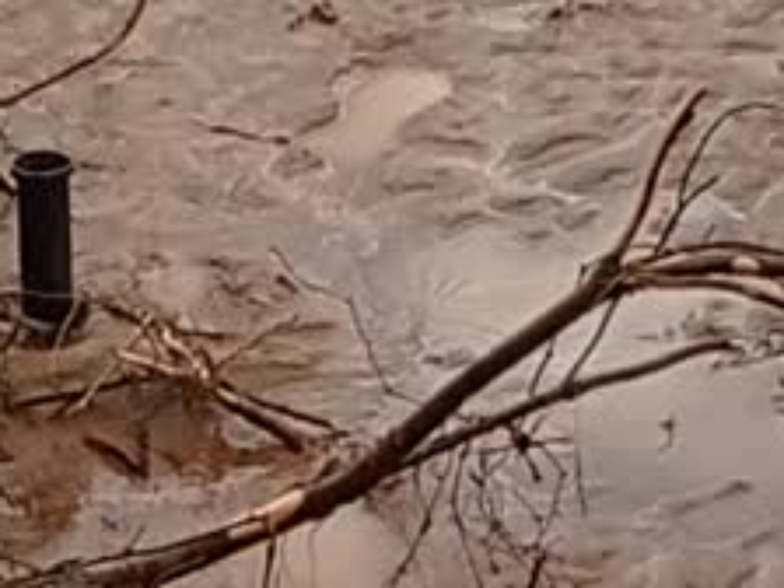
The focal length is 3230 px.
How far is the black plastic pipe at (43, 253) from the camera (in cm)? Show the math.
Edge pixels: (42, 149), (47, 335)
Real span ≈ 31.3 cm
Span in pixels = √((47 - 42)² + (335 - 149)²) = 186 px
Depth = focal length × real span / span in pixels = 3230 × 31.3 / 186 = 543.5 cm
